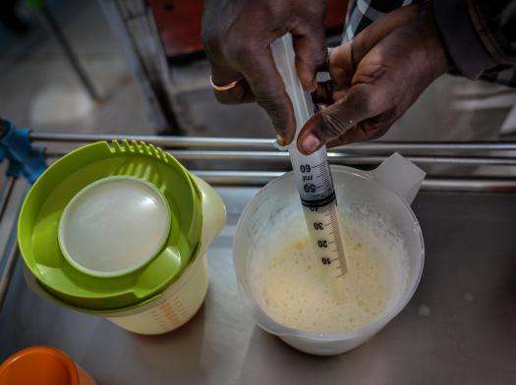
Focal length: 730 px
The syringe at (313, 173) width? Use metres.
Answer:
roughly 0.028 meters
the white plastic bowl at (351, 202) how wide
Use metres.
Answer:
roughly 0.161 meters
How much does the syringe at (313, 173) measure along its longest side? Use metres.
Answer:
roughly 0.224 meters
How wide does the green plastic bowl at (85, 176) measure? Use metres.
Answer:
roughly 0.151 meters
